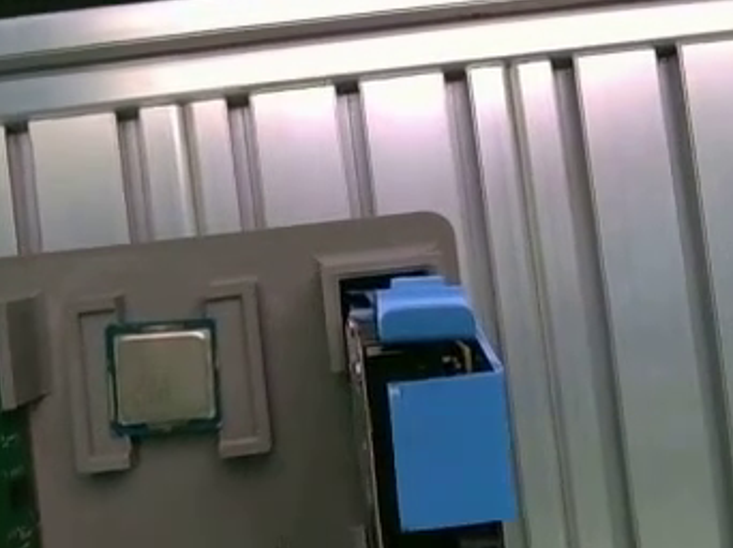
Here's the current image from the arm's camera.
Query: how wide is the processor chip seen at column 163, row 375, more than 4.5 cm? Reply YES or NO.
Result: NO
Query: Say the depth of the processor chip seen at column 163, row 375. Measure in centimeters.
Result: The processor chip seen at column 163, row 375 sits about 28.1 cm away.
